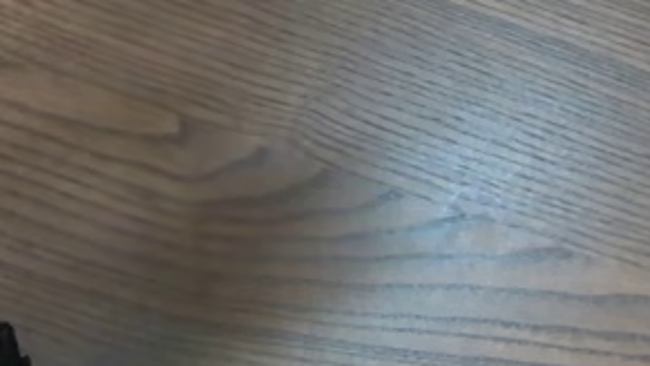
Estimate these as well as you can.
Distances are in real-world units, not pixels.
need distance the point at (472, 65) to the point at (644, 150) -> 0.091 m
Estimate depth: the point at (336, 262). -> 0.328 m from the camera.
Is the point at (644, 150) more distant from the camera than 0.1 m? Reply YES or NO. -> YES
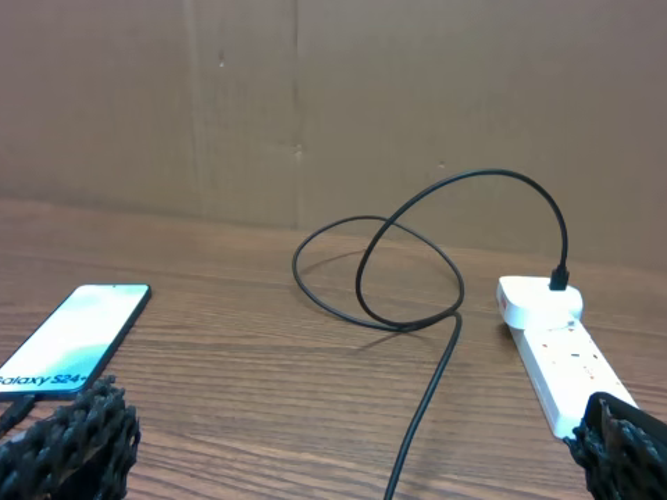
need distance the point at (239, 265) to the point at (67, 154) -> 0.359 m
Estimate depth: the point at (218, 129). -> 0.621 m from the camera.
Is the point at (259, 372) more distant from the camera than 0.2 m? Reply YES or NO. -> YES
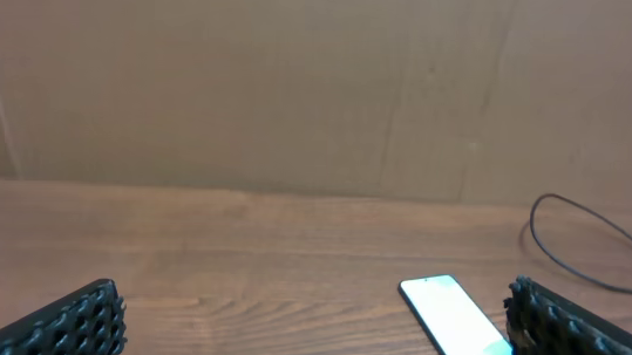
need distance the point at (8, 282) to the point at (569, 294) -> 0.671 m
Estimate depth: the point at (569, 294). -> 0.489 m from the camera.
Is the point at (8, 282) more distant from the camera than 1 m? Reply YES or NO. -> NO
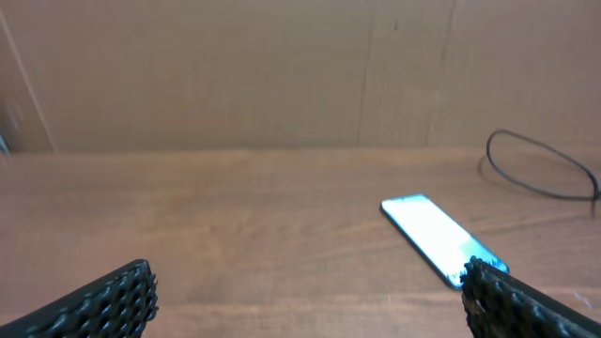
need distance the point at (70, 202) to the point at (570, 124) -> 0.956 m
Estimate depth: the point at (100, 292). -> 0.073 m from the camera.
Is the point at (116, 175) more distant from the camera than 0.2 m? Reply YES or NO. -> YES
